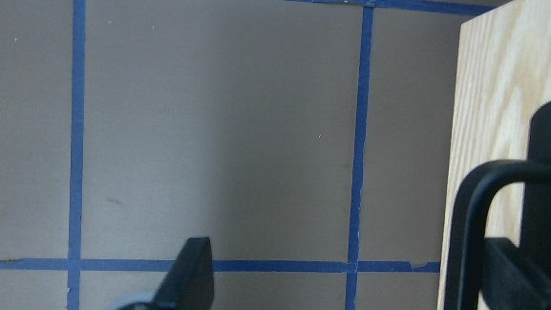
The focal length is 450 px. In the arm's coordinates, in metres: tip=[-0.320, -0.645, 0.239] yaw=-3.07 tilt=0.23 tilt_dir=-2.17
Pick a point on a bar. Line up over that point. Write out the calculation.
Bar: pixel (468, 266)
Where the gripper would land: (295, 177)
Offset right in the image ≈ 0.037 m
Offset up in the image ≈ -0.002 m
Image right, in the arm's axes = (cos(yaw), sin(yaw)) = (cos(-3.07), sin(-3.07)) = (-0.997, -0.072)
Image up, in the arm's axes = (-sin(yaw), cos(yaw)) = (0.072, -0.997)
Move = offset right · image right + offset up · image up = 0.037 · (-0.997, -0.072) + (-0.002) · (0.072, -0.997) = (-0.037, -0.001) m
Target = tip + move = (-0.320, -0.645) + (-0.037, -0.001) = (-0.357, -0.646) m
Length of the move = √((-0.037)² + (-0.001)²) = 0.037 m
Lined up to begin with (within 0.02 m)? 0.037 ≥ 0.02, so no
